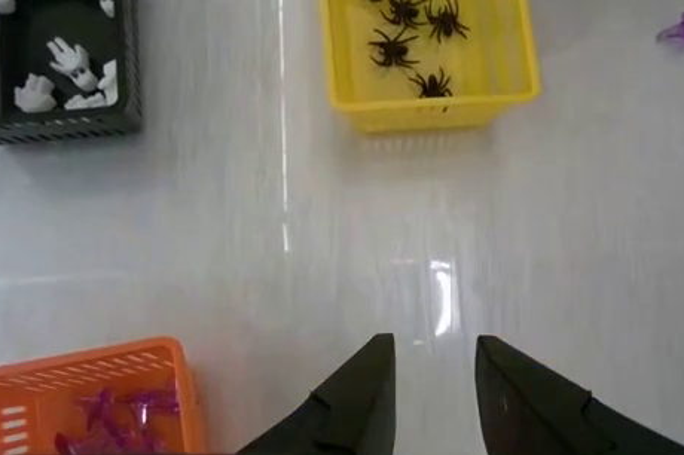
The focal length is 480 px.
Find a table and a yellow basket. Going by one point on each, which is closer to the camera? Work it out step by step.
Table: at (657, 223), depth ≈ 31.0 cm
Yellow basket: at (433, 110), depth ≈ 26.4 cm
Comparison: 26.4 < 31.0
Closer to the camera: yellow basket
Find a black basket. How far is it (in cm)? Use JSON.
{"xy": [63, 133], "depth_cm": 27.5}
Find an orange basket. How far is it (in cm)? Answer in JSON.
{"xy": [55, 365], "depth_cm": 21.7}
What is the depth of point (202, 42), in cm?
30.8
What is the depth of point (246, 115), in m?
0.302
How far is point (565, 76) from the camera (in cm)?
32.2
